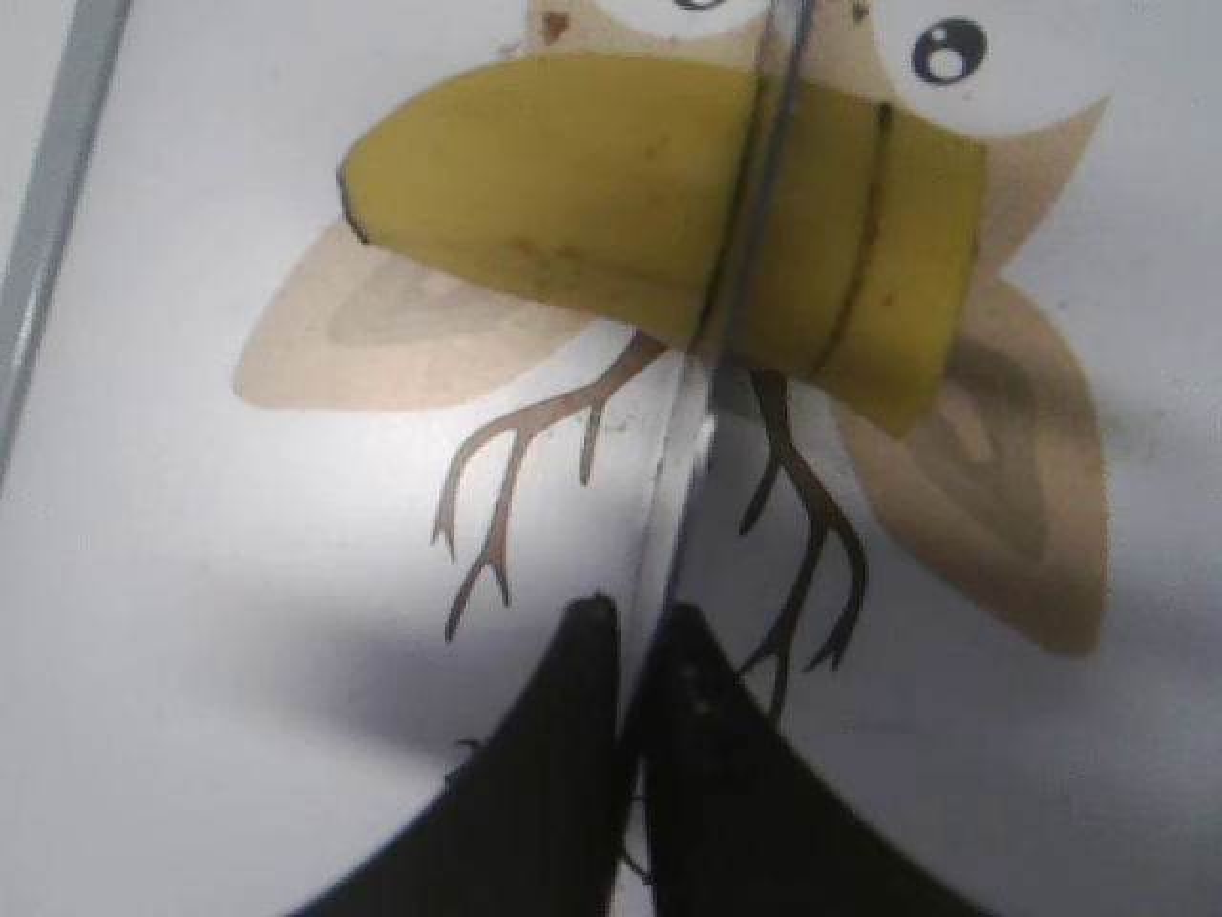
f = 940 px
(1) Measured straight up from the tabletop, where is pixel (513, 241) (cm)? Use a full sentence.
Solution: Relative to the tabletop, the height of pixel (513, 241) is 2.5 centimeters.
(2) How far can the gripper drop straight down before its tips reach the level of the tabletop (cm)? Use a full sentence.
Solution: The fingertips are 2.8 centimeters off the tabletop.
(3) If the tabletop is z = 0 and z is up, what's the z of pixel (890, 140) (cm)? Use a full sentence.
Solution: Measured up from the tabletop, pixel (890, 140) is at 2.6 centimeters.
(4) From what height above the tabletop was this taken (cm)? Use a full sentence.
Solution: The lens's height over the tabletop is 14.6 centimeters.
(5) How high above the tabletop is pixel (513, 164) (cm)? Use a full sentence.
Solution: Relative to the tabletop, the height of pixel (513, 164) is 2.7 centimeters.
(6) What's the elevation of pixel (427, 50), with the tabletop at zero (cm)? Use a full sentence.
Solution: Pixel (427, 50) is 0.0 centimeters above the tabletop.
